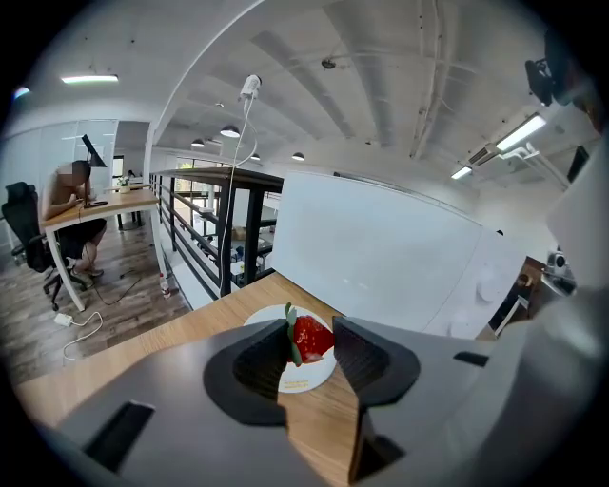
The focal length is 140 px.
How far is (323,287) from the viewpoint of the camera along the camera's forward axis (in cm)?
29.5

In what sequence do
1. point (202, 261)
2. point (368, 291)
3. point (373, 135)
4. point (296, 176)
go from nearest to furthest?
point (368, 291) < point (296, 176) < point (202, 261) < point (373, 135)

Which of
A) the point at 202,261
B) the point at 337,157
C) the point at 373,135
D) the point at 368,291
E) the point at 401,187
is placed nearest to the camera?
the point at 368,291

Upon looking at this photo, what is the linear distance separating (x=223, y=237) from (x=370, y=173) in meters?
6.227

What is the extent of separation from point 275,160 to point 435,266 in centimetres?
863.5

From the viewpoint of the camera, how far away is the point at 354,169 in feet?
17.977

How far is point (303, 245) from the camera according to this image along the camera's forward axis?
30.4 cm

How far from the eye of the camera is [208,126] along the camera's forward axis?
13.627 feet

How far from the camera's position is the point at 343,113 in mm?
3445

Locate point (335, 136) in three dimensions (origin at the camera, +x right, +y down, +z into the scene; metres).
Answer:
(1.194, -4.571, 5.092)

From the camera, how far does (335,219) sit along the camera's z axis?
0.254 meters

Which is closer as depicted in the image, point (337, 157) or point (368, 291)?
point (368, 291)

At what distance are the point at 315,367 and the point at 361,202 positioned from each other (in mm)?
263

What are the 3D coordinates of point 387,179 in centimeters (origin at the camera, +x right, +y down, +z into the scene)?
(319.0, -263.2, 494.1)

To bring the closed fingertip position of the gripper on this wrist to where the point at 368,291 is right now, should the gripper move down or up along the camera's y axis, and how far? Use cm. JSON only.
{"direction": "down", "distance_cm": 2.9}

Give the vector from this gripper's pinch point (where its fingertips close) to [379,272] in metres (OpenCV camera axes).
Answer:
(0.114, -0.008, 0.115)

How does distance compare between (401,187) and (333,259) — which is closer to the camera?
(333,259)

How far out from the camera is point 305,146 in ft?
19.900

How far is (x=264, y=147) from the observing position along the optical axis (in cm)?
707.9

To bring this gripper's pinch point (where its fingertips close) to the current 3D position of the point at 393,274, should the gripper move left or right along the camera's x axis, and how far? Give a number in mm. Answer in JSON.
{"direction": "right", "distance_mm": 133}

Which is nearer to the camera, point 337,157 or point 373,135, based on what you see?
point 373,135

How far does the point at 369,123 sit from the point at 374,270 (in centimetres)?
541.2

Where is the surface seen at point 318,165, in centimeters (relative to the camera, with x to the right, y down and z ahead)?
(53.6, -376.2, 614.9)

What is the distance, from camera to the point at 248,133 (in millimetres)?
5180

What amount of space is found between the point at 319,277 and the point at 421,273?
0.187 meters

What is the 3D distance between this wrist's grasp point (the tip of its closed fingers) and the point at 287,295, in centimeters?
22.0

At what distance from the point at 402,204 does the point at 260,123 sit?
675.4 centimetres
